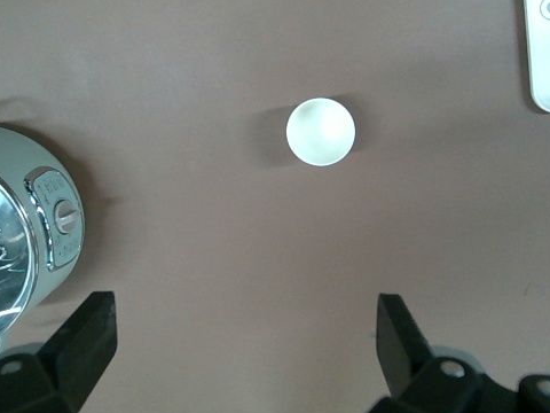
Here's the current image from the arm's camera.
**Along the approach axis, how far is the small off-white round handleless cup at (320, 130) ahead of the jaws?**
Estimated 36.5 cm.

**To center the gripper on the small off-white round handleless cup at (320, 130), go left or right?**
Right!

